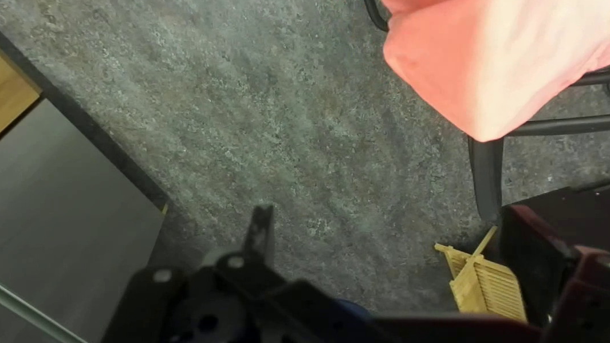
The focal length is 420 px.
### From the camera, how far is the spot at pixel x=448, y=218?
6 feet

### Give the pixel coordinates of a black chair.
x=581, y=126

